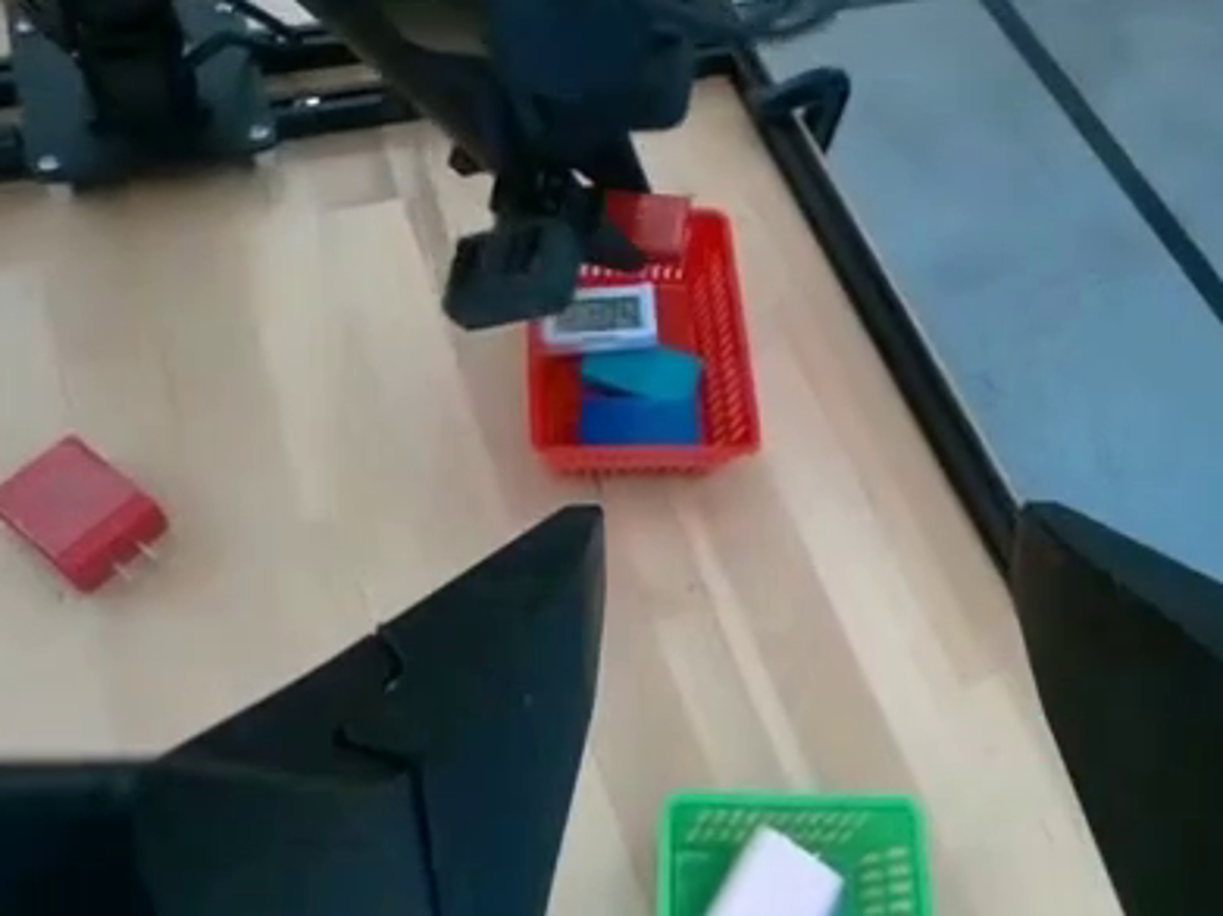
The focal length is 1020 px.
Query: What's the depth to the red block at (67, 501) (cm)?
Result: 45.0
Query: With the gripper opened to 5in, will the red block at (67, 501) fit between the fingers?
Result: yes
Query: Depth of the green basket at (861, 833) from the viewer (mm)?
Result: 432
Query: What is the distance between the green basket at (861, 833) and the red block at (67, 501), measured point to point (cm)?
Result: 37.9
